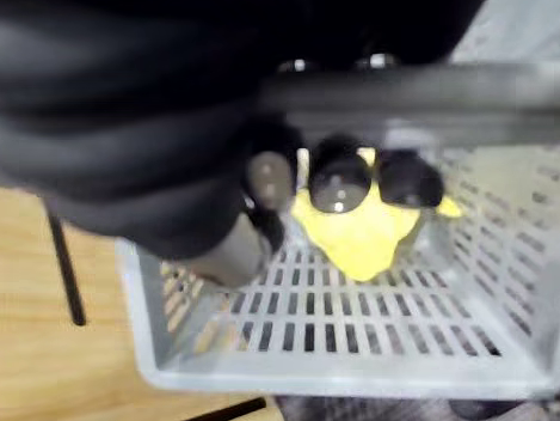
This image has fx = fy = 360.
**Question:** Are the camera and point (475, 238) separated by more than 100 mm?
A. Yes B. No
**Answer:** A

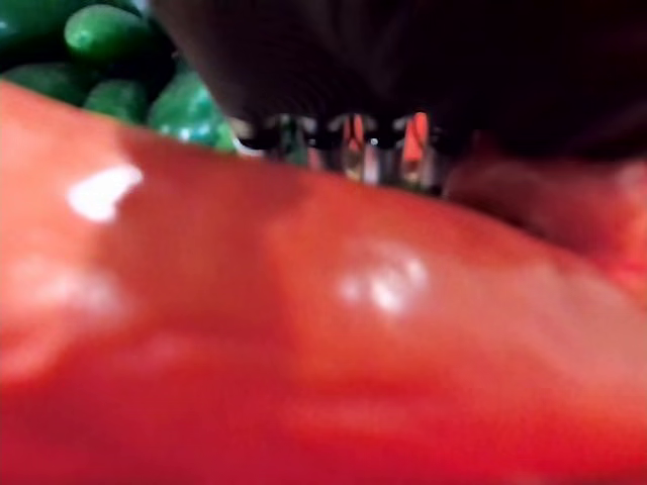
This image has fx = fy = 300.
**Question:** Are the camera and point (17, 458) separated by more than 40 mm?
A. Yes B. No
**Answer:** A

